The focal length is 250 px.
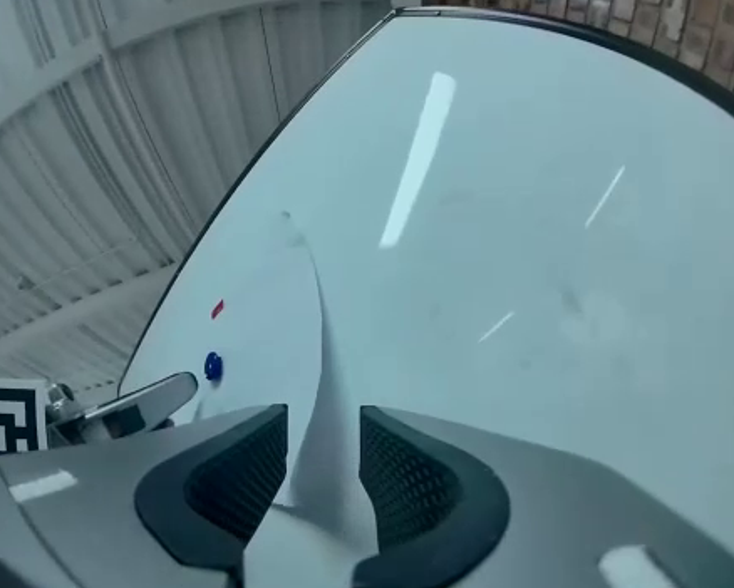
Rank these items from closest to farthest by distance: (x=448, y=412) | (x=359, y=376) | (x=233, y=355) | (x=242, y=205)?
(x=448, y=412) < (x=359, y=376) < (x=233, y=355) < (x=242, y=205)

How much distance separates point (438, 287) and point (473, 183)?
0.060 m

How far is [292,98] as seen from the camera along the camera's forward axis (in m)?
1.170

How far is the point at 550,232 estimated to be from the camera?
0.101 m

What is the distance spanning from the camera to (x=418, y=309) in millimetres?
126

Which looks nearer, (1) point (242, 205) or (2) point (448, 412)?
(2) point (448, 412)

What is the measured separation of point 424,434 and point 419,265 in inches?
3.16

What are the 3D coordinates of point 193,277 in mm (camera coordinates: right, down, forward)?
(-277, -26, 345)

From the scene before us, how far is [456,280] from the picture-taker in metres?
0.119

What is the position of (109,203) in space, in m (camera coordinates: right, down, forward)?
(-1.586, -0.577, 1.026)

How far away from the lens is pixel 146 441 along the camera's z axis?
53mm

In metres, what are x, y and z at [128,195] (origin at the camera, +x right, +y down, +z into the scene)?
(-1.447, -0.621, 1.065)

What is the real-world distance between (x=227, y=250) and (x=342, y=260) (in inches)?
8.17

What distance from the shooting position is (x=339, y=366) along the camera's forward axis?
141 millimetres

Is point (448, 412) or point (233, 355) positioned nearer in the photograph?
point (448, 412)

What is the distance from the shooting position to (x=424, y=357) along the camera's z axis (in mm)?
117

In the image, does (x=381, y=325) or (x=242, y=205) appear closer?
(x=381, y=325)

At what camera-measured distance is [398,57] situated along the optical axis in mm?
200

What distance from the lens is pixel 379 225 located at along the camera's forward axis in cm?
15.5

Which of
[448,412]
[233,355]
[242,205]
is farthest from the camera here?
[242,205]

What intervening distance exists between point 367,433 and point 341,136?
0.234 metres

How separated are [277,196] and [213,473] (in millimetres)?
255

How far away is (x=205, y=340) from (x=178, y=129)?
4.804ft
